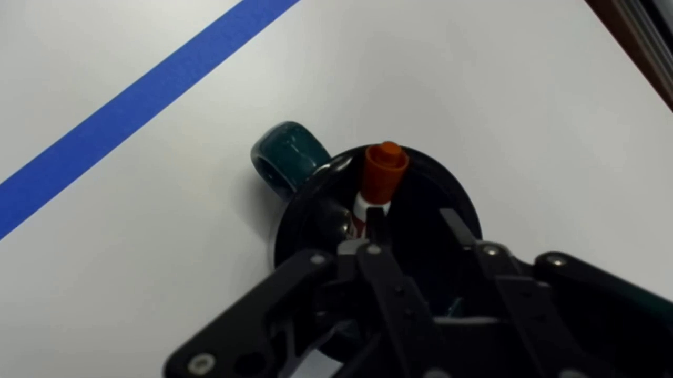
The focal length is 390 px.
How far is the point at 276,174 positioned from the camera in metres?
0.217

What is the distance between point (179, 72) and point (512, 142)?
0.252 m

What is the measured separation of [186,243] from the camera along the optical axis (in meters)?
0.241

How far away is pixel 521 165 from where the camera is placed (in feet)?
1.014

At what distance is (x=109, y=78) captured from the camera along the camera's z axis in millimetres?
239

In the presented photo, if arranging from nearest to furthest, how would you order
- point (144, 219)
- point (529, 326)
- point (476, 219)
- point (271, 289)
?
point (529, 326), point (271, 289), point (476, 219), point (144, 219)

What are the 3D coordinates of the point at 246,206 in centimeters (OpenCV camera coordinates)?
(-6.1, 1.0, 25.2)

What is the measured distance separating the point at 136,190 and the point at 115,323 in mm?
80

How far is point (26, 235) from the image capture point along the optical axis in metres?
0.221

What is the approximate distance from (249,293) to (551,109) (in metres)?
0.311

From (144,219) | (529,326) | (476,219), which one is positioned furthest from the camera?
(144,219)

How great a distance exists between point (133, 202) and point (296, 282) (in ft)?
0.564

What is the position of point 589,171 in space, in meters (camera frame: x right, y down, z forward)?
(0.211, -0.016, 0.326)

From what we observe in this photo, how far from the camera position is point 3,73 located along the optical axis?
22.5cm

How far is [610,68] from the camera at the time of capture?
342mm

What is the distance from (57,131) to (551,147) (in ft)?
1.159

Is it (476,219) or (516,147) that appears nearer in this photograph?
(476,219)

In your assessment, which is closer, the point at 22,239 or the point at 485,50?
the point at 22,239

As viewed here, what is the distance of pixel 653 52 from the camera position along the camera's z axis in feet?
1.202

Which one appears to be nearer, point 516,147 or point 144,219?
point 144,219

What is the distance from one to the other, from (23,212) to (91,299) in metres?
0.063

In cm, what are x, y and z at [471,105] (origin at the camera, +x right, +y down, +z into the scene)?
(10.4, -6.7, 30.3)

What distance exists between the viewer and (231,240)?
9.76 inches
